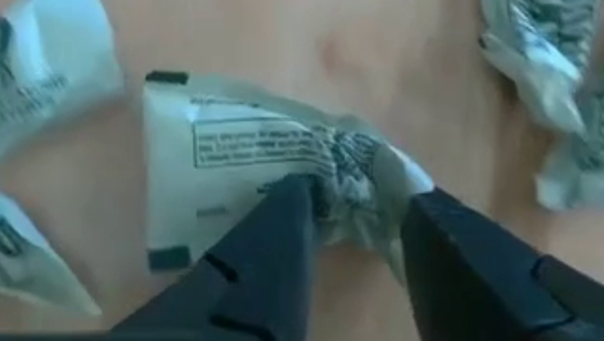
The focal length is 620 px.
distance from camera to point (154, 292), in meters? Format: JSON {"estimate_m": 0.106}
How far does point (498, 112) lie from the point of view of this shot, in meters? Format: JSON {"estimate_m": 0.118}
Between point (154, 23) and point (288, 319), which is at greater depth? Format: JSON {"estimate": "point (154, 23)"}
which of point (512, 220) and point (241, 251) does the camera see from farther away
Format: JSON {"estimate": "point (512, 220)"}
In this picture, how far from the camera is point (52, 95), in meters? Format: JSON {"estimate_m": 0.101}
how far away is point (241, 251) from point (512, 220)
Use meters. Format: JSON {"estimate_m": 0.060}
